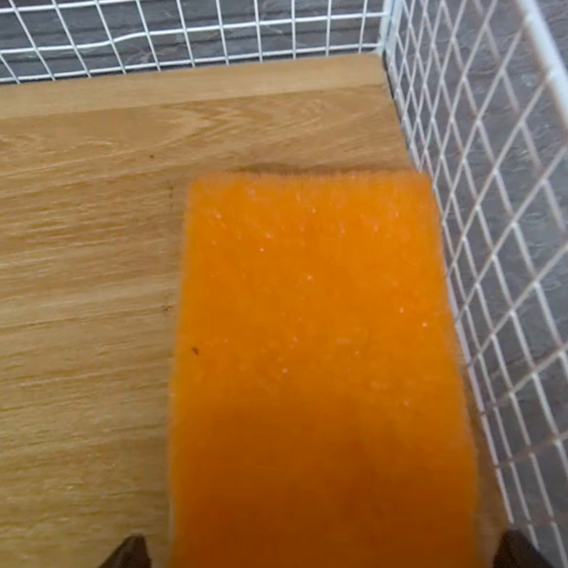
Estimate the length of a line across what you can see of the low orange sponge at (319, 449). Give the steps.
Physical size ≈ 6.8 cm
Endpoints: (168, 449), (476, 449)
Size in pixels = 476 - 168 = 308 px
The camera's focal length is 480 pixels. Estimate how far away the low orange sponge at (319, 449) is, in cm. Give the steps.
Depth = focal length × physical size / size in pixels = 480 × 6.8 / 308 = 10.6 cm
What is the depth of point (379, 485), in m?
0.103
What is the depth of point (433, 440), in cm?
10.7
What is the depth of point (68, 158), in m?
0.161
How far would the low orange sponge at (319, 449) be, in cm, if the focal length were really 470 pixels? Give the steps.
Depth = focal length × physical size / size in pixels = 470 × 6.8 / 308 = 10.4 cm
